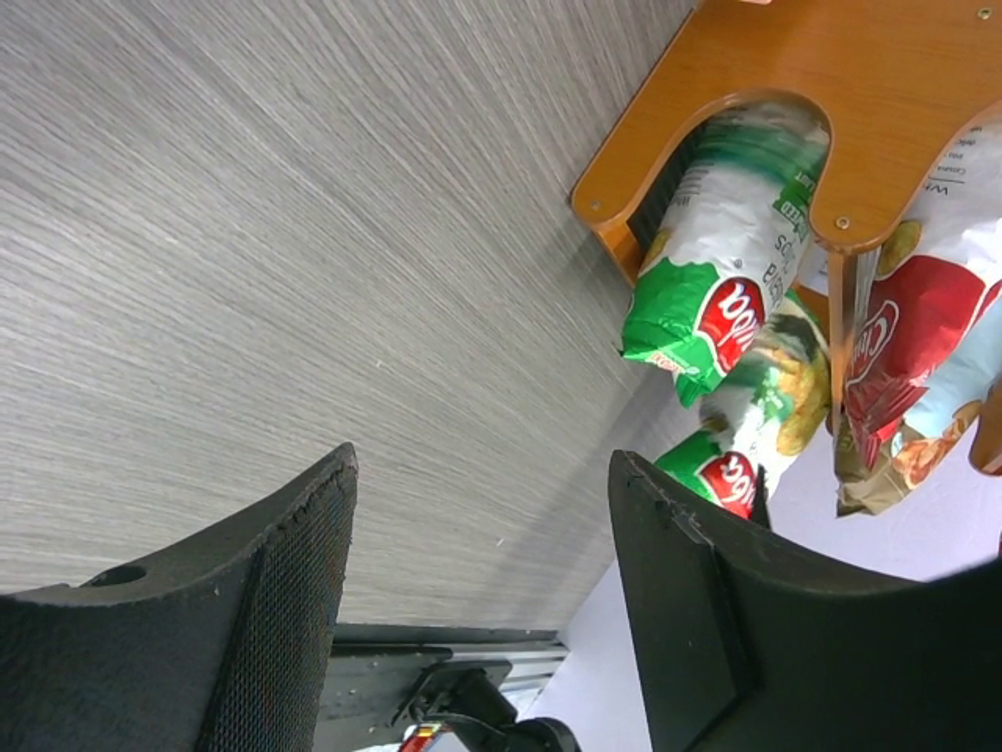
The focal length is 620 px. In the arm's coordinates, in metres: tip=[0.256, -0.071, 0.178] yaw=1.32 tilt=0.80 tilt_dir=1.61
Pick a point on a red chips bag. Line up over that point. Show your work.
Red chips bag: at (937, 281)
Spot straight below the gripper: (194, 238)
Gap right in the picture ≈ 0.254 m
Gap up in the picture ≈ -0.034 m
Picture right, in the arm's axes = (cos(yaw), sin(yaw)) = (cos(1.32), sin(1.32)) = (0.248, 0.969)
Picture up, in the arm's axes = (-sin(yaw), cos(yaw)) = (-0.969, 0.248)
Move = gap right × picture right + gap up × picture up = 0.254 × (0.248, 0.969) + (-0.034) × (-0.969, 0.248) = (0.096, 0.238) m
Target = tip + move = (0.256, -0.071) + (0.096, 0.238) = (0.352, 0.167) m
Length of the move = √(0.096² + 0.238²) = 0.257 m
Lined up before moving (within 0.02 m)? 0.257 ≥ 0.02, so no
